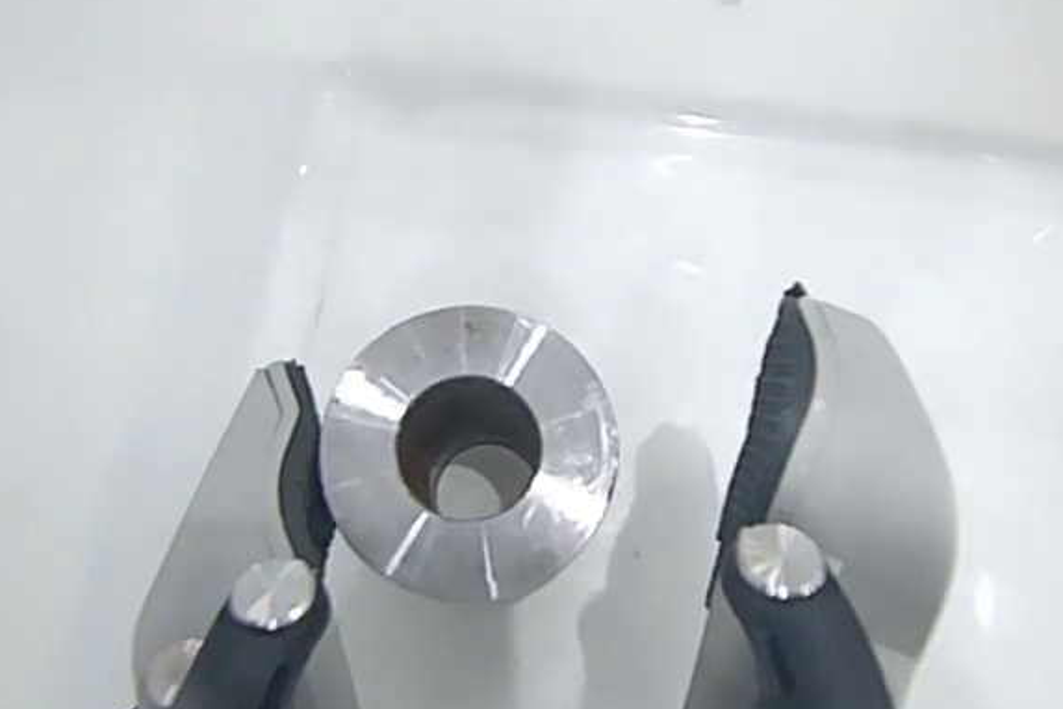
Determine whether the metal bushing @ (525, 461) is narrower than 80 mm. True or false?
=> True
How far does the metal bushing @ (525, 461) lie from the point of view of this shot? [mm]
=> 120
